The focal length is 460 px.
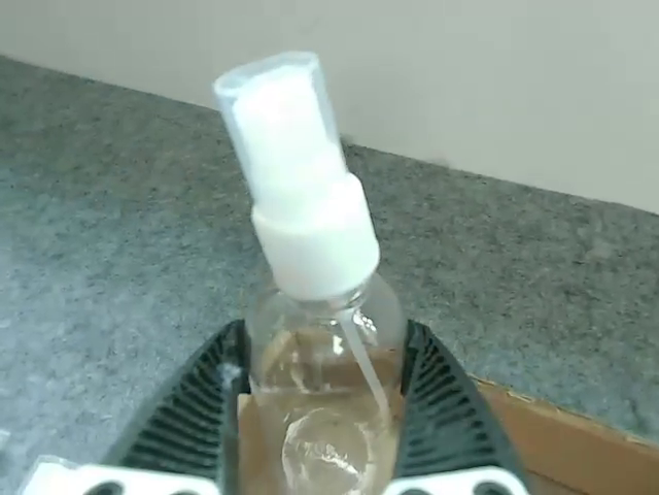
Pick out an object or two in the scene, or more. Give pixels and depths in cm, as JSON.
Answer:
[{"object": "capped bottle", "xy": [309, 259], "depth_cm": 8.5}]

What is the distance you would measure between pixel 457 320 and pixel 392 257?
4.8 centimetres

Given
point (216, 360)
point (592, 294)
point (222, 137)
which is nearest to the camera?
point (216, 360)

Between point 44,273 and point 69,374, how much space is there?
70mm

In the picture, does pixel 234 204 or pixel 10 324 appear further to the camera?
pixel 234 204

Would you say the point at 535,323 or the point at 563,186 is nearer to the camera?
the point at 535,323

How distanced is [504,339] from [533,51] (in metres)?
0.136

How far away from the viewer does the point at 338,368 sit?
10.2 centimetres

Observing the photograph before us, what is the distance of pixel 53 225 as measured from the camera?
271 mm

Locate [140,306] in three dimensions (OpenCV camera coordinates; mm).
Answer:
(-98, 29, 228)

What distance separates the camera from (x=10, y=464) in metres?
0.180

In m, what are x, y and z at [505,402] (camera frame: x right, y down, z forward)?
(0.052, 0.049, 0.147)

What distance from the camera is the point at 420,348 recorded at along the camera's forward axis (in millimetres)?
108

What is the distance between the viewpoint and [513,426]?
0.150 meters

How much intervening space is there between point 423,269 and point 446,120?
0.302ft

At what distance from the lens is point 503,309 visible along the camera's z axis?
0.708ft

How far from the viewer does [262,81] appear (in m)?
0.073

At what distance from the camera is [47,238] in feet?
0.866
